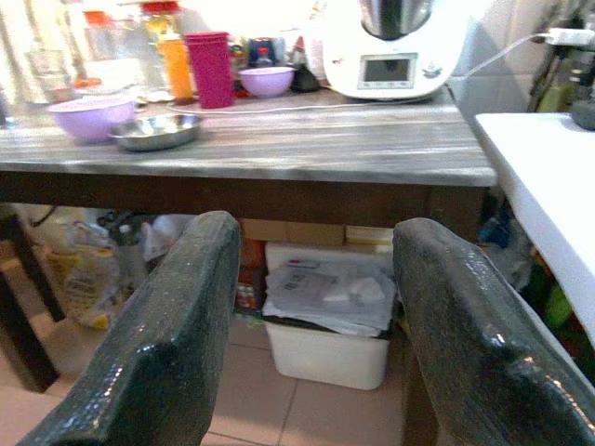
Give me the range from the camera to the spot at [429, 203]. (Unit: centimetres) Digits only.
44.9
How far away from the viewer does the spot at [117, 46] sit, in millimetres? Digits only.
1145
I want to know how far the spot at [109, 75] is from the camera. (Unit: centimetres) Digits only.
115.9
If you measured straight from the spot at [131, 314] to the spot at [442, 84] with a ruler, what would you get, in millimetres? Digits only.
790
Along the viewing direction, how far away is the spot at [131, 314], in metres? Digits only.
0.062
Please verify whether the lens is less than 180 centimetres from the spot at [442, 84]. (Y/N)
Y
